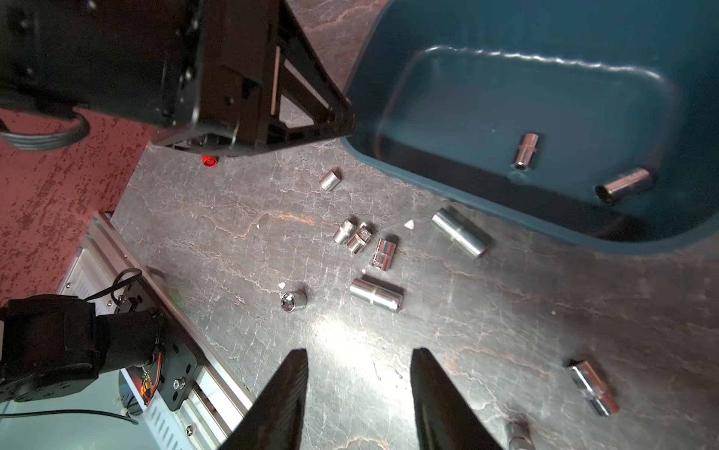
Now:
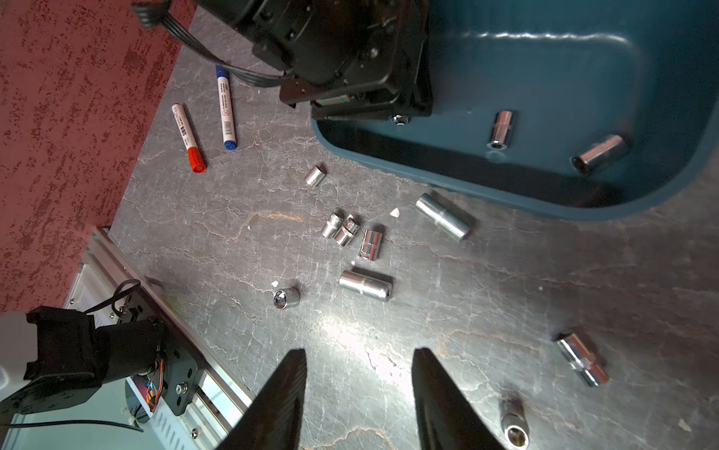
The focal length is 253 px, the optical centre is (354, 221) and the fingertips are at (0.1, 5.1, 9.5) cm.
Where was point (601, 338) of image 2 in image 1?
[613, 367]
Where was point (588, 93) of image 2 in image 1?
[615, 125]
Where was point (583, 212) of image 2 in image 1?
[605, 243]
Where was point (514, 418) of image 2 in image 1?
[522, 441]
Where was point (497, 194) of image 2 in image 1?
[516, 215]
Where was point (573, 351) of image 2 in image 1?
[585, 378]
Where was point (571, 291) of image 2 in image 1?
[584, 318]
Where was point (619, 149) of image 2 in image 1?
[645, 183]
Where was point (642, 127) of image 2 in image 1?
[670, 164]
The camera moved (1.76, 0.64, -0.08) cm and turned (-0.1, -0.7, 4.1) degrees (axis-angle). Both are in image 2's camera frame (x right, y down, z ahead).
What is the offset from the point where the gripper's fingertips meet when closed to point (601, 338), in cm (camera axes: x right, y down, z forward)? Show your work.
Match in image 1: (613, 367)
Lens distortion: small
Without the rotation = (613, 367) rotated by (0.1, 0.7, -4.1) degrees = (629, 349)
Shift in x = 629 − 601 = 28 px
Pixels from centre = 629 − 354 = 275 px
Depth = (focal length × move right − pixels from centre × move ahead) / shift = (253 × 1.76 − 275 × (-0.08)) / 28 = (445.28 − (-22)) / 28 = 467.28 / 28 = 16.7 cm
Right of the camera ≈ 16.4 cm
Down from the camera ≈ 7.3 cm
Offset = (right, down, depth) − fingertips = (16.4, 7.3, 16.7) − (0.1, 5.1, 9.5) = (16.3, 2.2, 7.2) cm
Between the fingers? no
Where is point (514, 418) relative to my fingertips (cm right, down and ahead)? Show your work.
Match in image 1: (522, 441)
Lens distortion: small
Without the rotation = (522, 441) rotated by (0.1, 0.7, -4.1) degrees = (542, 429)
Shift in x = 542 − 514 = 28 px
Pixels from centre = 542 − 354 = 188 px
Depth = (focal length × move right − pixels from centre × move ahead) / shift = (253 × 1.76 − 188 × (-0.08)) / 28 = (445.28 − (-15.04)) / 28 = 460.32 / 28 = 16.4 cm
Right of the camera ≈ 10.4 cm
Down from the camera ≈ 12.0 cm
Offset = (right, down, depth) − fingertips = (10.4, 12.0, 16.4) − (0.1, 5.1, 9.5) = (10.3, 6.9, 6.9) cm
Between the fingers? no
